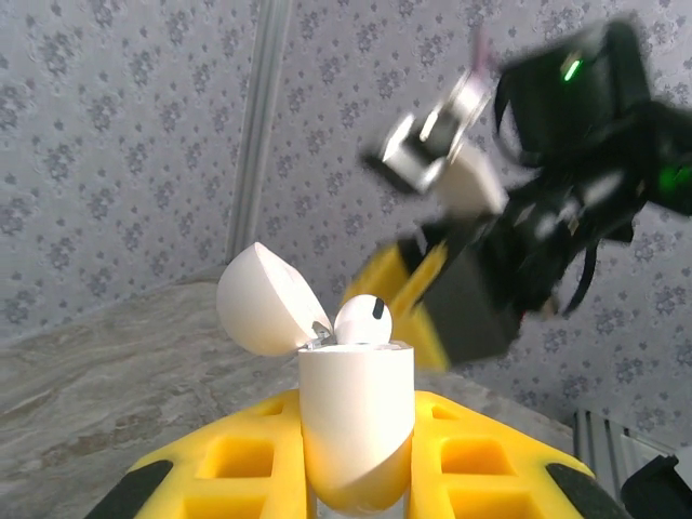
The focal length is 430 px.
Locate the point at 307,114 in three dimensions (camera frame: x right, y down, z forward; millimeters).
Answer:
(-83, -278, 807)

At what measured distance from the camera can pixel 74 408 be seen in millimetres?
477

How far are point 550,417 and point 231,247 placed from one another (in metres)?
0.711

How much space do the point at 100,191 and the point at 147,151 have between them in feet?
0.320

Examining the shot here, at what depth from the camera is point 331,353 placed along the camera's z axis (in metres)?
0.070

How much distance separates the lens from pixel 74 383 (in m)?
0.510

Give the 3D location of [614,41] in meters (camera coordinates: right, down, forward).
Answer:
(0.142, -0.118, 0.226)

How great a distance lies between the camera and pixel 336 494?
0.228 ft

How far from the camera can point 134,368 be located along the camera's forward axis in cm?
55.8

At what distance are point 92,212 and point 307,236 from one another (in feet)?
1.276

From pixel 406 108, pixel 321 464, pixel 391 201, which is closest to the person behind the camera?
pixel 321 464

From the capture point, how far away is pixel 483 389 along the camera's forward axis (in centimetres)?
70.1

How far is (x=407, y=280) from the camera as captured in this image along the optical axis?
10.31 inches

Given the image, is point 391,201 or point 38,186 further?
point 391,201

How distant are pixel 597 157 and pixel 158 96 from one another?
0.618 m

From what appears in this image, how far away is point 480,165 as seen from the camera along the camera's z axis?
8.78 inches

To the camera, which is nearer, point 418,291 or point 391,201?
point 418,291

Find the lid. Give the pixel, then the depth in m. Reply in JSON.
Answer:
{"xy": [265, 297], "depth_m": 0.073}
